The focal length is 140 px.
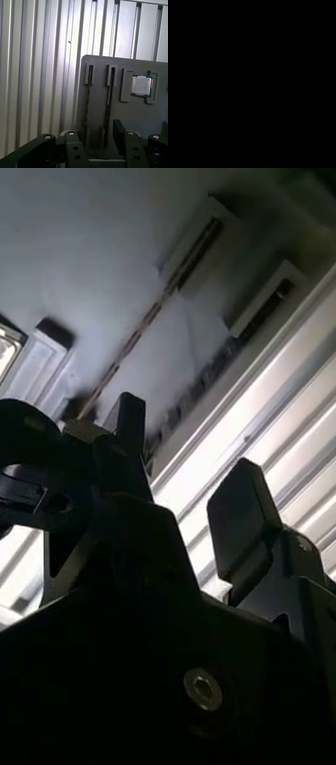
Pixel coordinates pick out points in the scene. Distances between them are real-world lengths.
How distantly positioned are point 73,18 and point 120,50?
10.1 cm

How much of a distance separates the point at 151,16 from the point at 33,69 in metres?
0.233

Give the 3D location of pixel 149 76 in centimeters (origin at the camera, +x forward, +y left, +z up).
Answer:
(23.5, -11.2, 1.3)

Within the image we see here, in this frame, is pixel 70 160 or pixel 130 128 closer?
pixel 70 160

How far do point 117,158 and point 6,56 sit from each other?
0.901ft

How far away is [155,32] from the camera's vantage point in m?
0.245

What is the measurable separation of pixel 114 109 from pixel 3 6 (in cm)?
26.5

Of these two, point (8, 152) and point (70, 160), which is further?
point (8, 152)

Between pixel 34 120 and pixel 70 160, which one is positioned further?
pixel 34 120

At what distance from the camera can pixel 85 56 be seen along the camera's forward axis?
9.49 inches

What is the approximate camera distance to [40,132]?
259mm

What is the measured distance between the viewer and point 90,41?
0.808 ft

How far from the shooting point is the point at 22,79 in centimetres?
25.1

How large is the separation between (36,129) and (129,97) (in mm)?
180

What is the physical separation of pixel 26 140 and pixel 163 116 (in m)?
0.258

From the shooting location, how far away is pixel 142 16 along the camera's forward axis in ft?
0.797

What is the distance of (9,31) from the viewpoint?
9.61 inches

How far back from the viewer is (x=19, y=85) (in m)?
0.252

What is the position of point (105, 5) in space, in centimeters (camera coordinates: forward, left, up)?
(24.2, -3.7, 13.7)

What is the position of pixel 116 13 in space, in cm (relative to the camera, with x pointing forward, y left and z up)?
(24.3, -5.8, 12.4)

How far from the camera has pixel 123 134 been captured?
11.3cm
